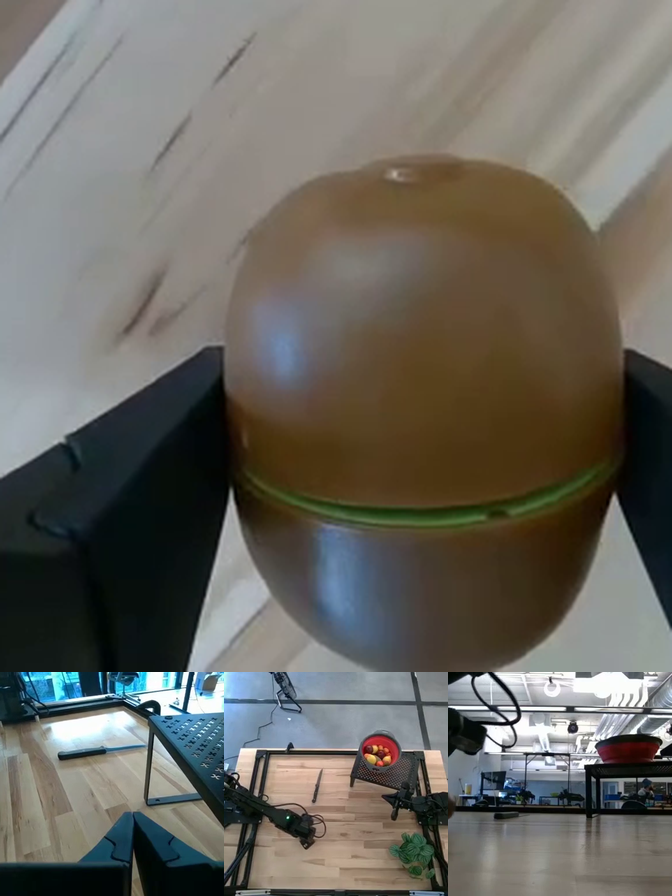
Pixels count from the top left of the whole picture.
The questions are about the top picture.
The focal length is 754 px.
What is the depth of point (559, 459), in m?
0.082
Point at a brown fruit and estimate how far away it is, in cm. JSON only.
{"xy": [422, 406], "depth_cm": 7.8}
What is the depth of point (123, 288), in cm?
11.9
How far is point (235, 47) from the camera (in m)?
0.114
